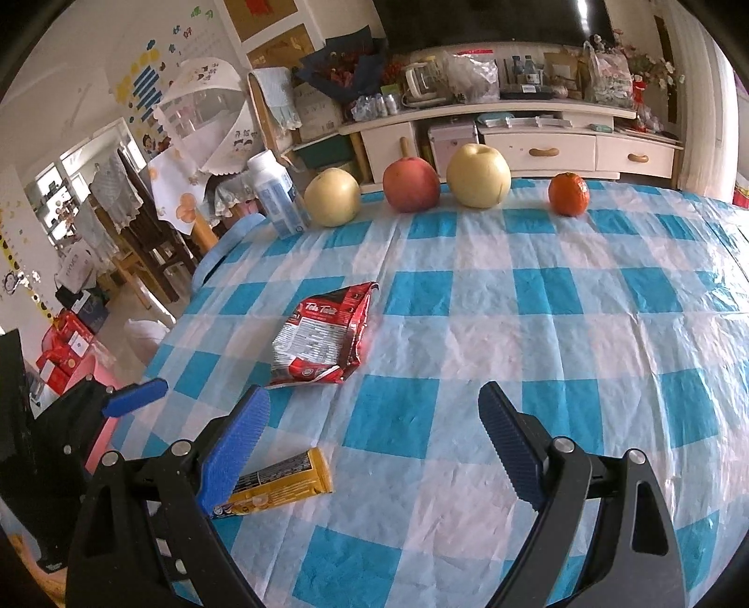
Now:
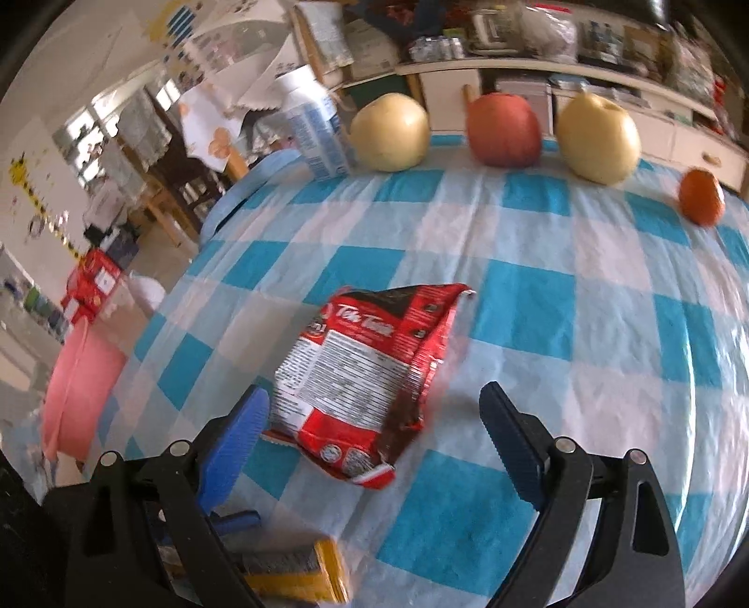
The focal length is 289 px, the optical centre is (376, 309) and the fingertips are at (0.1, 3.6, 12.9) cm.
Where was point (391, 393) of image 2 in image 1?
[339, 345]
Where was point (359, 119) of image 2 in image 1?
[309, 189]
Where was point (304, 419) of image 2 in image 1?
[291, 361]
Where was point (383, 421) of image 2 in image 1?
[336, 361]
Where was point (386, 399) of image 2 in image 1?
[337, 348]
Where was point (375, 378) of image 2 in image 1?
[330, 338]
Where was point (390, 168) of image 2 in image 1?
[334, 223]
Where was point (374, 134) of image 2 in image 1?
[321, 201]
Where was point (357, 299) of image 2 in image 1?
[316, 298]
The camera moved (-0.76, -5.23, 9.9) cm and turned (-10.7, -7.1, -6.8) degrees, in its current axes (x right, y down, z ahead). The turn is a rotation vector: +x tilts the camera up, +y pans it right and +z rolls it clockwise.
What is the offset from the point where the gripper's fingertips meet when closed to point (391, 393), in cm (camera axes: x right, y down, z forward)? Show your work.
In image 1: (339, 345)
Lens distortion: small
Without the rotation = (339, 345) rotated by (10.7, 7.1, 6.8) degrees = (374, 288)
Shift in y = 288 - 393 = -105 px
Pixels from centre = 288 - 309 = -21 px
Depth = (focal length * move down - pixels from centre * move ahead) / shift = (289 * (-5.23) - (-21) * 9.9) / (-105) = (-1511.47 - (-207.9)) / (-105) = -1303.57 / (-105) = 12.4 cm
Right of the camera = (x - centre x) * depth / focal length = (391 - 376) * 12.4 / 289 = 0.6 cm
Down from the camera = (y - centre y) * depth / focal length = (393 - 309) * 12.4 / 289 = 3.6 cm
Offset = (right, down, depth) - fingertips = (0.6, 3.6, 12.4) - (0.1, 3.6, 12.9) = (0.5, 0.0, -0.5) cm
Would closing now pinch that exact spot? yes
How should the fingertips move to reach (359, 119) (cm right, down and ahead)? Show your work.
In image 1: (309, 189)
Lens distortion: too large to triangulate
Estimated depth: about 23.2 cm
Right of the camera: about -1.7 cm
Down from the camera: about -18.2 cm
Offset = (right, down, depth) - fingertips = (-1.7, -18.2, 23.2) - (0.1, 3.6, 12.9) = (-1.8, -21.8, 10.3) cm
Would closing now pinch that exact spot? no
